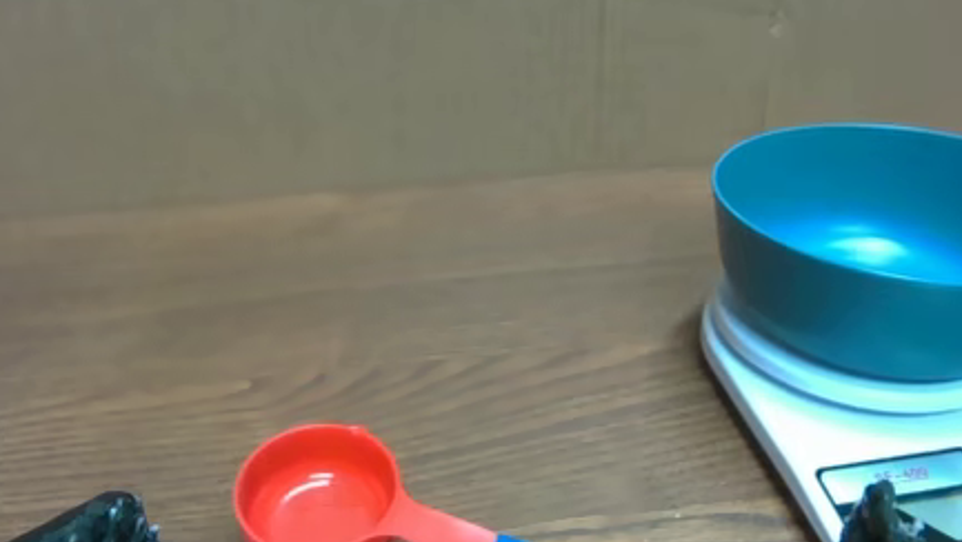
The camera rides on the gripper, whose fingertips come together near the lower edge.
To grab the bowl at pixel (903, 312), do I steer left or right?
right
How far past the fingertips, in the pointing direction, is the bowl at pixel (903, 312) (centimeters)?
17.2 cm
